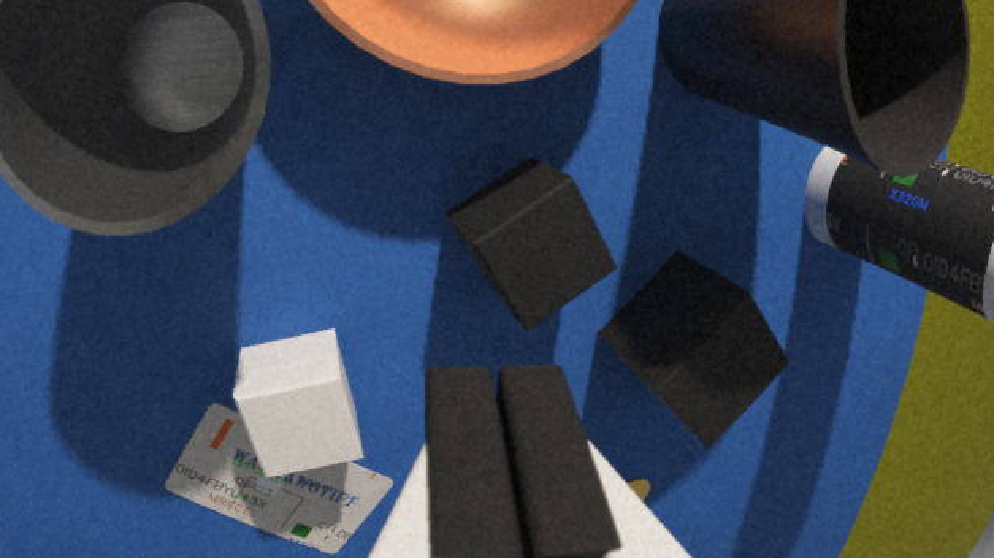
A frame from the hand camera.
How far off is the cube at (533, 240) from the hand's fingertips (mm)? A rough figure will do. 90
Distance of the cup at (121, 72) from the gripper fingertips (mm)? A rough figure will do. 157
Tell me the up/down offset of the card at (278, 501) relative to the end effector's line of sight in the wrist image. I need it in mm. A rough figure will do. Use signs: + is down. 129
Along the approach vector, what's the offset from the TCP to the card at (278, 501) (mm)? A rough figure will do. 94
